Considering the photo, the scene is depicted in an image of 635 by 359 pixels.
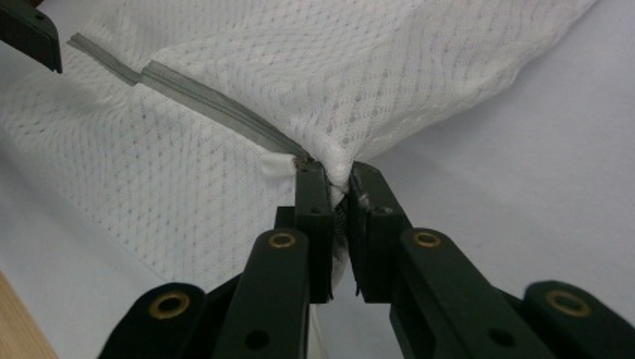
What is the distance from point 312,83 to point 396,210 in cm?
5.7

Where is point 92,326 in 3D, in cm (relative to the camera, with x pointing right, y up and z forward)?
(-11.3, -7.4, 16.2)

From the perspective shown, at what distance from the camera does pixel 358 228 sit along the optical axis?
82 millimetres

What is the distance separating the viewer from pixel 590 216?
0.132m

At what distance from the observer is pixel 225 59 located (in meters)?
0.143

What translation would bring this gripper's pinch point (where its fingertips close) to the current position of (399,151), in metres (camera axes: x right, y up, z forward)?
(0.031, 0.020, 0.047)

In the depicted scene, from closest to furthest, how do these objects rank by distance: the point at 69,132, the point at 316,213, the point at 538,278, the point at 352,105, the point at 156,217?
the point at 316,213
the point at 352,105
the point at 538,278
the point at 156,217
the point at 69,132

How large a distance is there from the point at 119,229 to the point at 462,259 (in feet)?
0.574

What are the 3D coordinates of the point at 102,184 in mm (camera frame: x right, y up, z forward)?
(-120, -3, 181)

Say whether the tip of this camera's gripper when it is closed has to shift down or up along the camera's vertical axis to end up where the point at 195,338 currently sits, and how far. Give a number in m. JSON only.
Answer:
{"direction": "down", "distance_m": 0.019}

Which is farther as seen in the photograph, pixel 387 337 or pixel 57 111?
pixel 57 111

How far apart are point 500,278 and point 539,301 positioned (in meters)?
0.085

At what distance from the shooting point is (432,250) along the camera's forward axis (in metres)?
0.067

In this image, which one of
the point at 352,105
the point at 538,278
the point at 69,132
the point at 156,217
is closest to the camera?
the point at 352,105

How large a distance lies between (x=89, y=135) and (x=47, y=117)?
62mm

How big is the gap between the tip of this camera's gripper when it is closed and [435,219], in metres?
0.055

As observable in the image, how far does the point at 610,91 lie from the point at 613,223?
63mm

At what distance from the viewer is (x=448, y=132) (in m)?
0.158

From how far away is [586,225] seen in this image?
0.430 feet

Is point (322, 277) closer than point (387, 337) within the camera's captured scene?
Yes

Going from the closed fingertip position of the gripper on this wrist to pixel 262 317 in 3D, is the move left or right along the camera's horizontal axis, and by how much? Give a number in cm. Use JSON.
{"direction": "left", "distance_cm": 1.7}

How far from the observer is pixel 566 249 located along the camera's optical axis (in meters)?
0.129

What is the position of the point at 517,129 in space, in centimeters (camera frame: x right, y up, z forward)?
(9.4, 2.3, 15.1)

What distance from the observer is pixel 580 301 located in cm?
5.6

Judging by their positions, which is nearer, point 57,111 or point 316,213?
point 316,213

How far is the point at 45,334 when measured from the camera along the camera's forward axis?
0.166 metres
